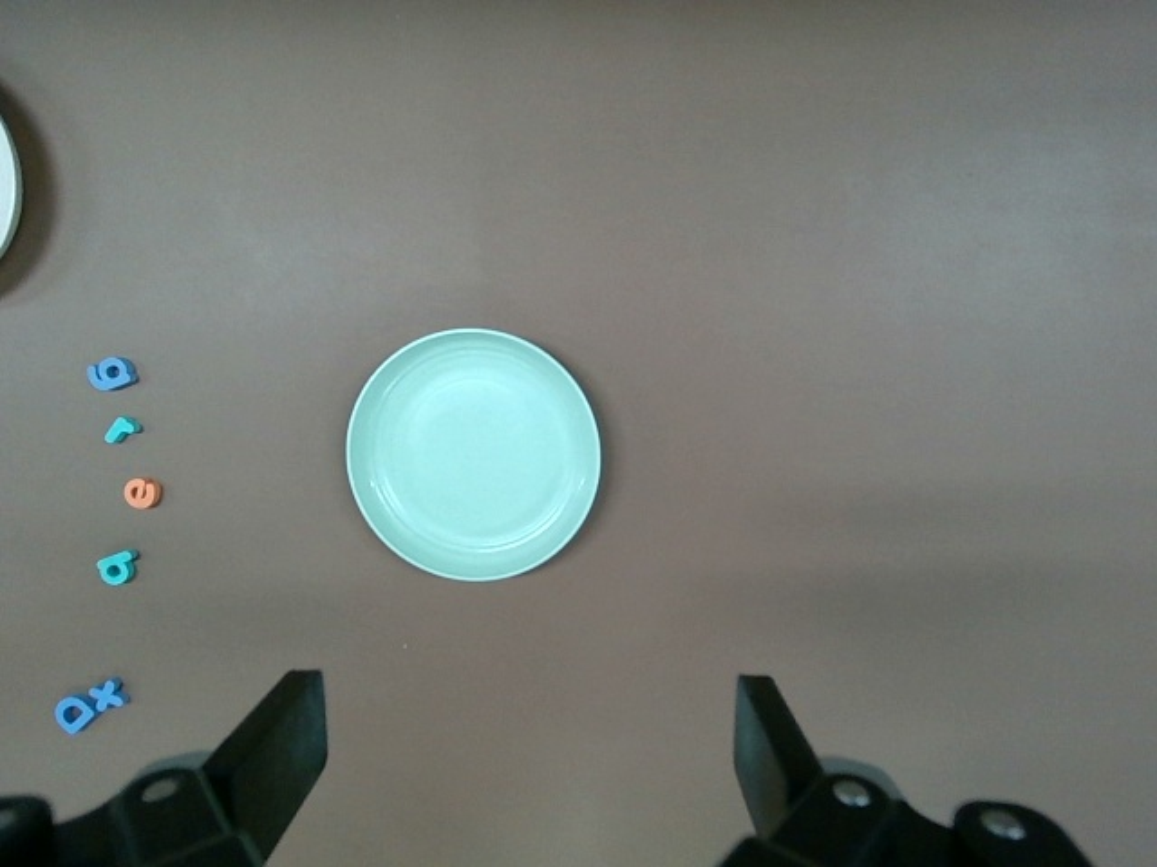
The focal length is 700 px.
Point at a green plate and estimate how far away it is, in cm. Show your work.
Location: (472, 443)
Edges: (348, 455), (599, 455)
Size in pixels = 599 - 348 = 251 px
True size ~ 19.8 cm
Distance = focal length * true size / size in pixels = 700 * 19.8 / 251 = 55.2 cm
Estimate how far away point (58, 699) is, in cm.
61.1
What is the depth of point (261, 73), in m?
0.537
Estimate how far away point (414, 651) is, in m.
0.594
